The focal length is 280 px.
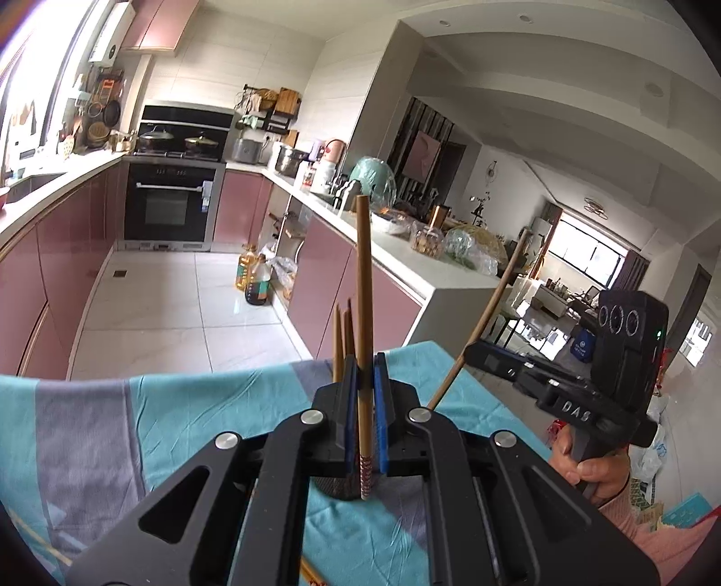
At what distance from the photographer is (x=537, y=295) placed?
4005mm

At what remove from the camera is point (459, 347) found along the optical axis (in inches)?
41.43

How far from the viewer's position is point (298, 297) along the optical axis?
1.46 meters

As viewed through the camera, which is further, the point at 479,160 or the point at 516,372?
the point at 479,160

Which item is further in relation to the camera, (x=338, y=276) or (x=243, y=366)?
(x=243, y=366)

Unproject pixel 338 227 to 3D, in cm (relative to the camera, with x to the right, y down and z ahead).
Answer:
(-9.8, -26.0, 110.4)

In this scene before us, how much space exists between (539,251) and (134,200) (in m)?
6.54

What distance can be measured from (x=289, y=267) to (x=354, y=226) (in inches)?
27.21

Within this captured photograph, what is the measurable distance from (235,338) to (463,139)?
4.15m

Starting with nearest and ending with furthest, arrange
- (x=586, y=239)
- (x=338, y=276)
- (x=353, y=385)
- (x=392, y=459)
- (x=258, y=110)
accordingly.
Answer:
1. (x=392, y=459)
2. (x=353, y=385)
3. (x=338, y=276)
4. (x=258, y=110)
5. (x=586, y=239)

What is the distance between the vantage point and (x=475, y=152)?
3890 millimetres

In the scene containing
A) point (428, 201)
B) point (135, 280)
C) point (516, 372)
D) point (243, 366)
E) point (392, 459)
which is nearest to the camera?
point (392, 459)

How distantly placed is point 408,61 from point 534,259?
5.06 metres

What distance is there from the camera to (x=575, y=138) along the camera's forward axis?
2.01 meters

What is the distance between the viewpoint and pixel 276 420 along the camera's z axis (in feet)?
1.07

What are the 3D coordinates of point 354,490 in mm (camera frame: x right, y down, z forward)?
(-8, 217, 246)

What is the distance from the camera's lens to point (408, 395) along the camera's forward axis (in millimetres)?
95

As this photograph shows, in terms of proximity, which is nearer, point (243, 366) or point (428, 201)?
point (243, 366)

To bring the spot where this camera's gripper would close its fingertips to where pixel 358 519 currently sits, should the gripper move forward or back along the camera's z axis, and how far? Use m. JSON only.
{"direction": "forward", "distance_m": 0.105}

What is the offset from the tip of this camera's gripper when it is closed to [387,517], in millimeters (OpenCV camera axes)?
(30, 232, 116)

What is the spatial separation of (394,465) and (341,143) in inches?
70.25

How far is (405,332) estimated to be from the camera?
82.7 centimetres

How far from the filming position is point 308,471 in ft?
0.22

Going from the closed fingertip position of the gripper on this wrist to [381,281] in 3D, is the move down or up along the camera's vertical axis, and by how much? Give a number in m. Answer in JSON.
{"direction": "up", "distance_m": 0.069}

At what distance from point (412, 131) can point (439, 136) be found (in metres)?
0.52

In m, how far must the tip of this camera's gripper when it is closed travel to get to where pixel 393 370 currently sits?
0.40

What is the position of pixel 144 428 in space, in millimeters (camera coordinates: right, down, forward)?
(-259, 164, 223)
